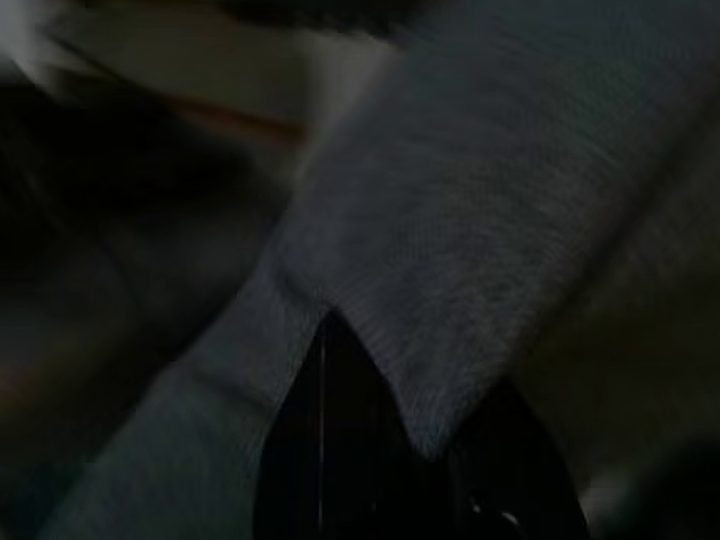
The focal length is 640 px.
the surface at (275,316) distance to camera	12.0 cm
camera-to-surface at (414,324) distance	7.7 cm
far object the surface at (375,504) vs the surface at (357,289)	the surface at (357,289)
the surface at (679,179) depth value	8.8 cm
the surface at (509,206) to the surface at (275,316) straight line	5.7 cm
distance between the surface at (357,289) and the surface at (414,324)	1.3 cm
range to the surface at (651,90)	7.6 cm
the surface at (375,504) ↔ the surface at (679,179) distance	6.0 cm
